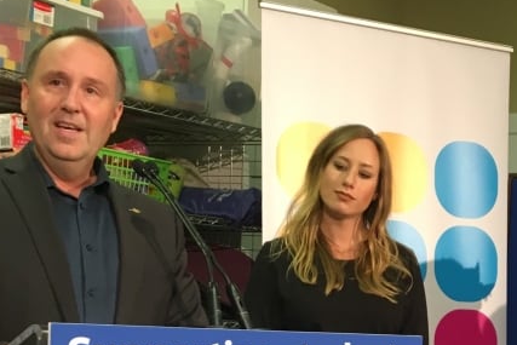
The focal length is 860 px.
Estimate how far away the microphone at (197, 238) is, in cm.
146.1
